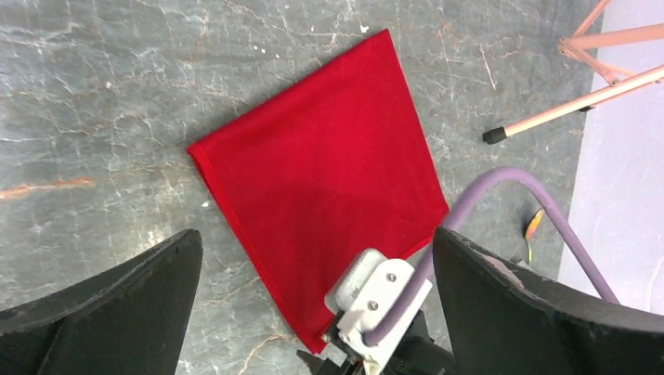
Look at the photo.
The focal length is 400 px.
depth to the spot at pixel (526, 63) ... 606 millimeters
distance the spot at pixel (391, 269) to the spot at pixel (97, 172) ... 198 millimeters
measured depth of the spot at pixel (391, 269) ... 231 millimeters
